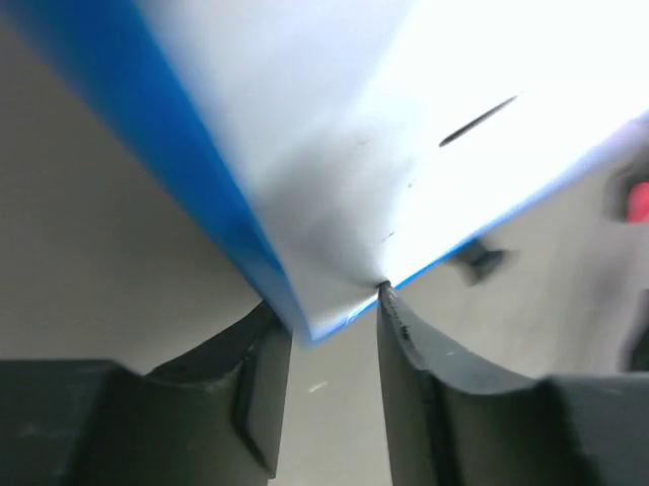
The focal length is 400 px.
range offset point 149,284 behind point 273,336 - 2.4 centimetres
point 530,306 vs point 259,317 farther - point 530,306
further back: point 221,406 or point 600,293 - point 600,293
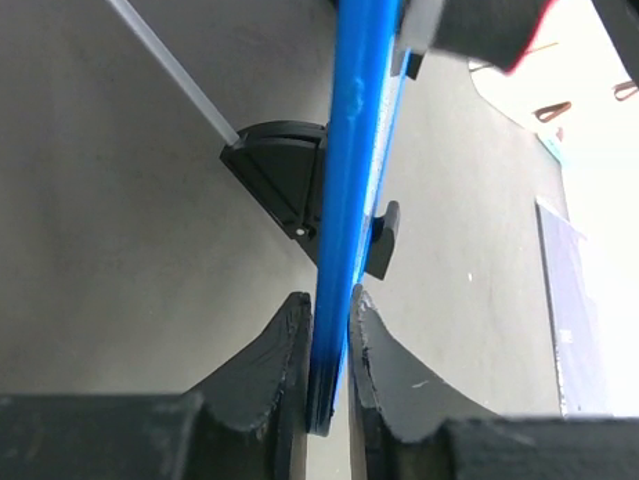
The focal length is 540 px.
range offset point 443,322 behind point 156,97 - 16.9 centimetres
point 599,226 vs point 122,123 farther - point 599,226
further back: point 434,94 or point 440,381 - point 434,94
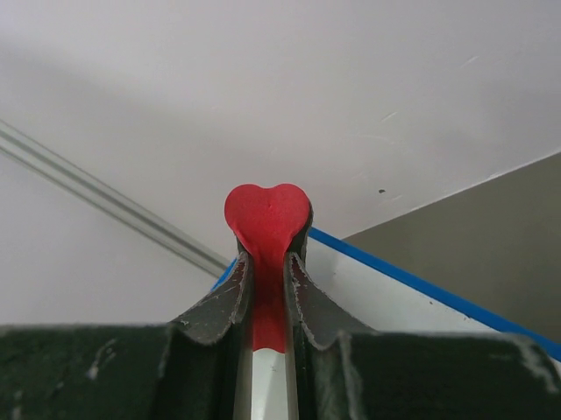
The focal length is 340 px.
range offset point 77,154 behind point 543,13 - 28.8 centimetres
point 244,123 vs point 209,44 farther - point 244,123
further back: point 539,129 or point 36,311 - point 36,311
